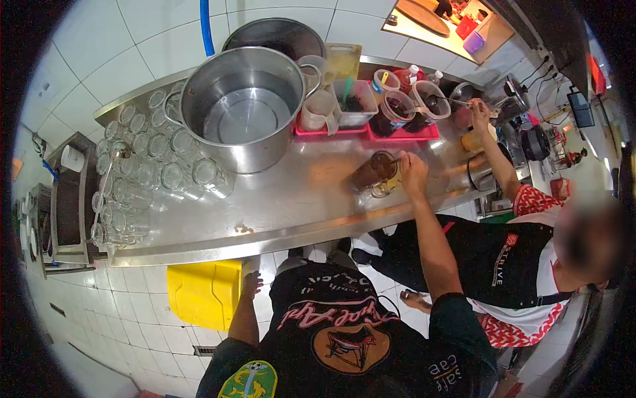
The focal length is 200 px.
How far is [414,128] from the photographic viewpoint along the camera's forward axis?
0.773 m

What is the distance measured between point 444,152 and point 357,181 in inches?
19.16

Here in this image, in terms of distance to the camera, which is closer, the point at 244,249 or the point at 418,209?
the point at 418,209

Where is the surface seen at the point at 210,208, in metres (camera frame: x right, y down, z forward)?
(-0.359, 0.048, 0.578)

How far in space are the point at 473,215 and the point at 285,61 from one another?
7.582 ft

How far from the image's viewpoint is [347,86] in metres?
0.615

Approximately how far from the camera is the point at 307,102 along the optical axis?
0.622 meters

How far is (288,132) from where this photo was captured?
610mm

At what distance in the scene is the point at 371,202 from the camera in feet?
2.297

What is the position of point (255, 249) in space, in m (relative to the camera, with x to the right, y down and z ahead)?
(-0.217, 0.180, 0.609)

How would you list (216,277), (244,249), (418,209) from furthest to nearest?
(216,277)
(244,249)
(418,209)

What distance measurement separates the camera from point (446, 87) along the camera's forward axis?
0.762 metres

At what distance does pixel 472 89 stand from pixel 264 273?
1.733 metres

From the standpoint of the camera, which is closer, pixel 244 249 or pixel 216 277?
pixel 244 249

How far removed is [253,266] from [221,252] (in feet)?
2.566

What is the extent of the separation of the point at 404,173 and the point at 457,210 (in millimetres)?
1742

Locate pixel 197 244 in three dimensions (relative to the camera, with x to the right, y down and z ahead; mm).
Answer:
(-421, 170, 575)

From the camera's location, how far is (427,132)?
2.573ft

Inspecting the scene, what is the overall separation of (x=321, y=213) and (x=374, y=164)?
0.250 meters

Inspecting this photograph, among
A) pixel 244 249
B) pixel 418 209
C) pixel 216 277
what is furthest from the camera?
pixel 216 277

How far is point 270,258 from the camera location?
134.7 centimetres

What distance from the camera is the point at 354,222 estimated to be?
2.374 feet
